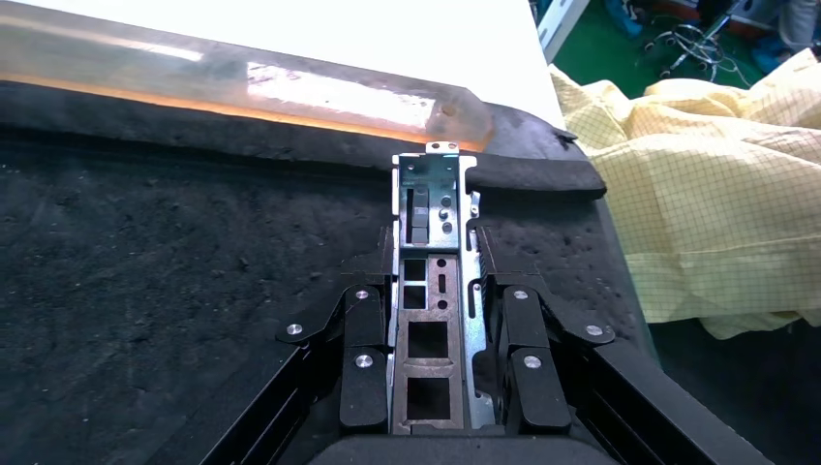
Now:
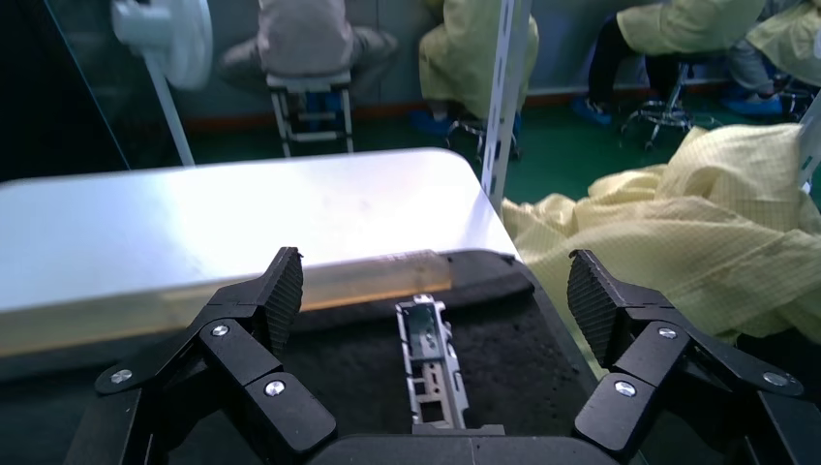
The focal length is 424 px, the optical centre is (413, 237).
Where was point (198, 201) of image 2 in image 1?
out of view
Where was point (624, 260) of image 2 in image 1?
[705, 188]
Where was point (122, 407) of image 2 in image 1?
on the gripper
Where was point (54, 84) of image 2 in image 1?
out of view
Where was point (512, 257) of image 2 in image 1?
[571, 138]
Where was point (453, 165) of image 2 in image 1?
out of view
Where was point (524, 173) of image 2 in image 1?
hidden
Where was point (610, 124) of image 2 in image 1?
[637, 36]
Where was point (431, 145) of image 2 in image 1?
out of view
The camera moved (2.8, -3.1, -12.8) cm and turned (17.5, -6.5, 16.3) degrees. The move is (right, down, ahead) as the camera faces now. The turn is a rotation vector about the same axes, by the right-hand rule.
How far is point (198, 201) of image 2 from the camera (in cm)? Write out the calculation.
Match in image 1: out of view, so can't triangulate
Depth ≈ 46.4 cm
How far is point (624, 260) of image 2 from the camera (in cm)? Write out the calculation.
Match in image 1: (705, 188)
Lens distortion: small
With the camera's turn undone = (705, 188) rotated by (-17.5, 6.5, -16.3) degrees = (766, 225)
Parallax in x = 766 − 624 = 142 px
Pixels from centre = 766 − 413 = 353 px
Depth = (focal length × move right − pixels from centre × move ahead) ÷ parallax = (424 × 2.8 − 353 × (-12.8)) ÷ 142 = (1187.2 − (-4518.4)) ÷ 142 = 5705.6 ÷ 142 = 40.2 cm
